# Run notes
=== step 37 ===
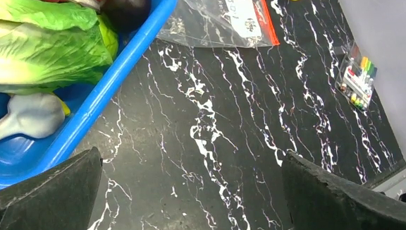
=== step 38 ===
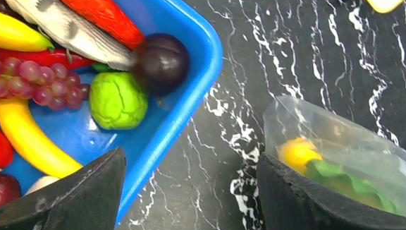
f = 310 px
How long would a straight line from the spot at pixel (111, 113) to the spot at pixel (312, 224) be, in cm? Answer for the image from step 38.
27.3 cm

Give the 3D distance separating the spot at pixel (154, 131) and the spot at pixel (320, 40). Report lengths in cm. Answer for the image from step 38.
34.7 cm

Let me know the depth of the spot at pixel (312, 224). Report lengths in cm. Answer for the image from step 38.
7.7 cm

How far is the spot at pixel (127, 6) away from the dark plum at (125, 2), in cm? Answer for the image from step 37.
0.5 cm

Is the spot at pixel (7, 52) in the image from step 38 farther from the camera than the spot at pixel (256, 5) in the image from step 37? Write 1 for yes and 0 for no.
0

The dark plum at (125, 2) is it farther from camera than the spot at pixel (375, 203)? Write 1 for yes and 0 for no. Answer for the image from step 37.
1

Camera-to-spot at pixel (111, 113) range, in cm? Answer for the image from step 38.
31.9 cm

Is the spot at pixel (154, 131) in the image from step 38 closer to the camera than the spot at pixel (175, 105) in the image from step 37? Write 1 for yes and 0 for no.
1

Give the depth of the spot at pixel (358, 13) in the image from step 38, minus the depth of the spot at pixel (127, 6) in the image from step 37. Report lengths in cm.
18.4 cm

